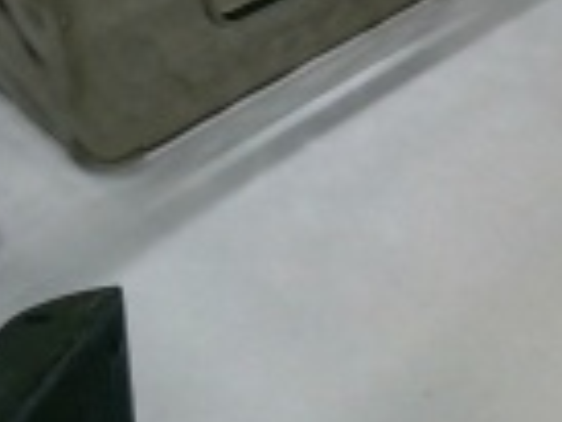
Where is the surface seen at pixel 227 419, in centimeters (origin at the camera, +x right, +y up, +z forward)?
(-1.1, -4.3, 18.4)

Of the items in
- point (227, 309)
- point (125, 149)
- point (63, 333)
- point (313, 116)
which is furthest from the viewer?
point (313, 116)

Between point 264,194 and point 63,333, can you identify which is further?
point 264,194

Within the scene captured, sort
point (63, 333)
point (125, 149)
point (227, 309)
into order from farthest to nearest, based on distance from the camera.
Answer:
point (125, 149) > point (227, 309) > point (63, 333)

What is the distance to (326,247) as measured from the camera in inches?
8.61

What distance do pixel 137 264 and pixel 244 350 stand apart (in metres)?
0.034

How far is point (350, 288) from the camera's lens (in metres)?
0.210

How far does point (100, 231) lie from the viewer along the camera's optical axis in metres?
0.217

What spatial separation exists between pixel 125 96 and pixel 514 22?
0.143 m

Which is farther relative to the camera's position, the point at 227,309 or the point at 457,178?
the point at 457,178

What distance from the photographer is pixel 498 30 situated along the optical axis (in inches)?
11.43

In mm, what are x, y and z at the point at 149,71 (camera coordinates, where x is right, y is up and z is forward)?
(-30, 32, 215)

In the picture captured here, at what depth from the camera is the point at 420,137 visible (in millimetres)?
251

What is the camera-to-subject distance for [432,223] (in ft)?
0.746

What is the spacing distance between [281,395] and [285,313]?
0.022 meters

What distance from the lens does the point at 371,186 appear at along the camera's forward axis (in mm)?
235

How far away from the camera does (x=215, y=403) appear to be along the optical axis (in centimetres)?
18.7

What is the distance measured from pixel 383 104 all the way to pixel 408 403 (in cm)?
10.0

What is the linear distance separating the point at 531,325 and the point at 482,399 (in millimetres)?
26

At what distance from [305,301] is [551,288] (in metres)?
0.062

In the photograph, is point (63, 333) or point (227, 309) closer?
point (63, 333)

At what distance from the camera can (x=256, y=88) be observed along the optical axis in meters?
0.253

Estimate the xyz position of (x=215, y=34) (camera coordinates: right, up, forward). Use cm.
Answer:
(-1.5, 4.3, 22.5)
